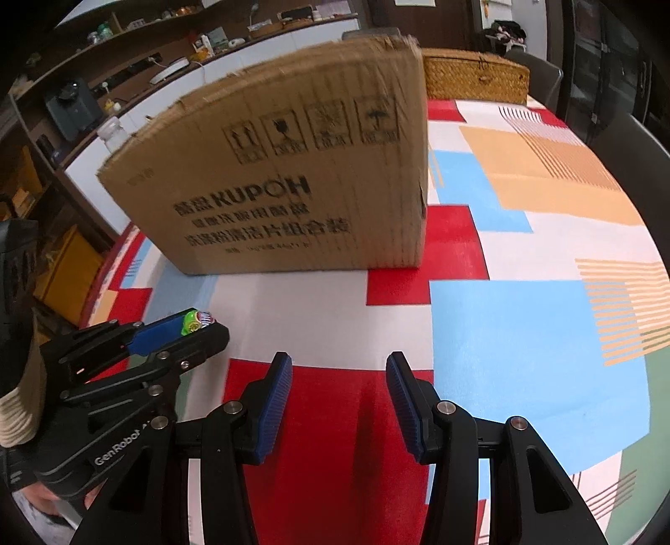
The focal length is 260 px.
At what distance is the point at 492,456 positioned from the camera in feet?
0.208

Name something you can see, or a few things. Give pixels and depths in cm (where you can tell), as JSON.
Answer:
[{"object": "woven basket", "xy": [473, 78]}, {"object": "lollipop", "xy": [194, 321], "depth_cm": 14.3}, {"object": "box", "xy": [285, 175], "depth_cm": 12.6}, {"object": "tablecloth", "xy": [523, 319], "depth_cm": 15.4}]

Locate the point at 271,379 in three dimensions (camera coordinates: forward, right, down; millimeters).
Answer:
(92, -26, 35)

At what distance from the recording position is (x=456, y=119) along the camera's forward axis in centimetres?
31.3

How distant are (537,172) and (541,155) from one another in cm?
5.8

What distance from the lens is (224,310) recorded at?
21.4 cm

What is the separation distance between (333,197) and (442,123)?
1.004 ft

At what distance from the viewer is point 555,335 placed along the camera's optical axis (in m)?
0.140

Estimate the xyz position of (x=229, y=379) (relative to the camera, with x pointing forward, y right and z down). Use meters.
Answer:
(0.179, -0.085, 0.070)

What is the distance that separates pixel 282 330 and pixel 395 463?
0.124m

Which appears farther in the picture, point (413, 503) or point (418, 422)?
point (413, 503)

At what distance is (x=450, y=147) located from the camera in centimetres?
27.2

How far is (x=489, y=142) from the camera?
0.268 metres

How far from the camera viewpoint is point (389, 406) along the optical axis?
0.149 meters

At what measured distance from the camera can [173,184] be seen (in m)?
0.131

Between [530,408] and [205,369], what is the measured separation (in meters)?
0.247

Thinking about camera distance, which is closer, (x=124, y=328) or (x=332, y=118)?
(x=332, y=118)

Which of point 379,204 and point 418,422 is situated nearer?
point 418,422
